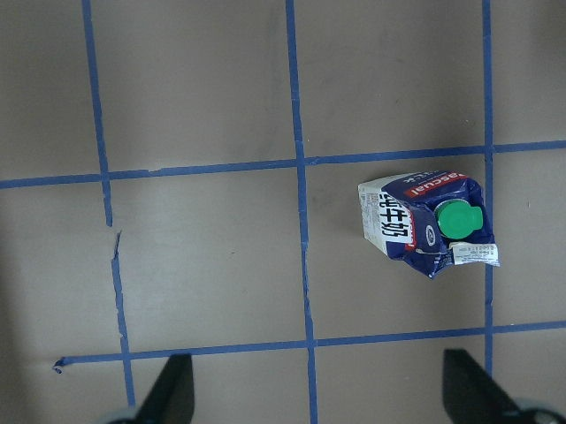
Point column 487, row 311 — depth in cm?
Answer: Roughly 54.2 centimetres.
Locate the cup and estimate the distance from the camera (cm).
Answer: The camera can't see the cup from here.
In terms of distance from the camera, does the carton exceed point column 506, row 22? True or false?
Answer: False.
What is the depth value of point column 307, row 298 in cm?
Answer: Roughly 53.6 centimetres.
